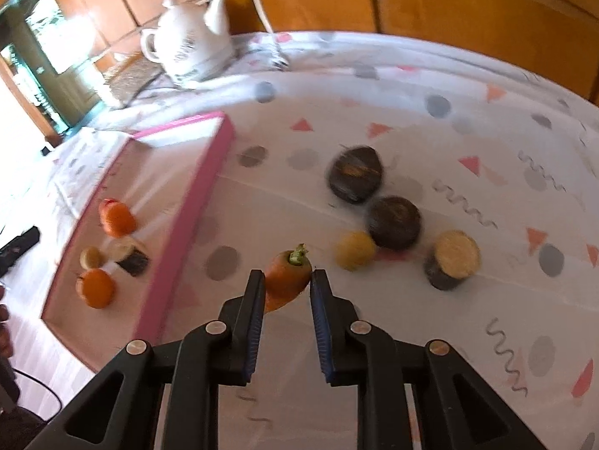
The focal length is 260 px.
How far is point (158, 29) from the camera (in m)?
0.397
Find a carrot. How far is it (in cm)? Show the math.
Pixel: (287, 276)
Edge pixels: (275, 258), (294, 299)
Size in the image = sqrt((294 - 275)^2 + (299 - 258)^2) = 45 px
Physical size ≈ 2.2 cm
Depth = focal length * physical size / size in the image = 260 * 2.2 / 45 = 12.7 cm
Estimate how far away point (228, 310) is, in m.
0.087
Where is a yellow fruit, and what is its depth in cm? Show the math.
Pixel: (355, 251)
Edge pixels: (337, 264), (371, 239)
Size in the image = sqrt((371 - 337)^2 + (264 - 239)^2) = 42 px
Physical size ≈ 2.9 cm
Depth = focal length * physical size / size in the image = 260 * 2.9 / 42 = 18.0 cm
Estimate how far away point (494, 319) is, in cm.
12.8
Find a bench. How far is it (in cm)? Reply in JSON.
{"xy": [442, 357], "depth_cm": 5.6}
